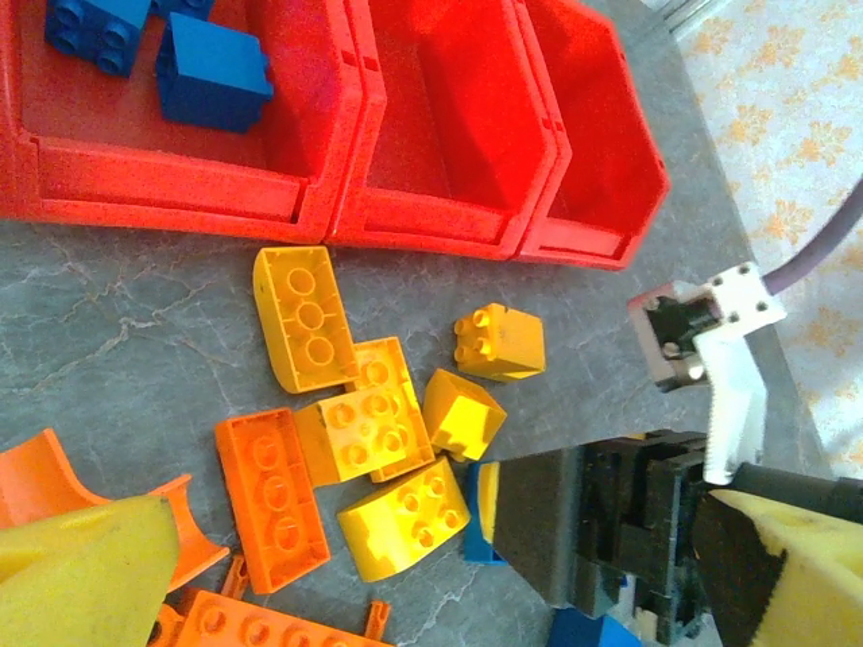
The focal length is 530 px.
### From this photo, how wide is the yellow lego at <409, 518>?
~33 millimeters

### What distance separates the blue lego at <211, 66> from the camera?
~225 millimeters

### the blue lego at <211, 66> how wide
~51 millimeters

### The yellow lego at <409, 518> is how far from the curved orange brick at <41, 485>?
~135 millimeters

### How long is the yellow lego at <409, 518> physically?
~57 millimeters

